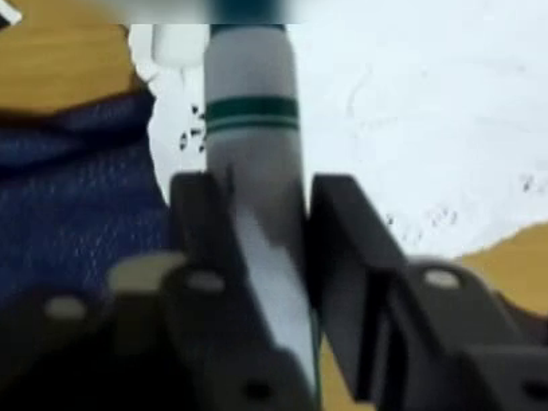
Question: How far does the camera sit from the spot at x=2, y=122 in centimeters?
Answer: 41.7

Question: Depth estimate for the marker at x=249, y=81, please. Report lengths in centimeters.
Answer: 17.8

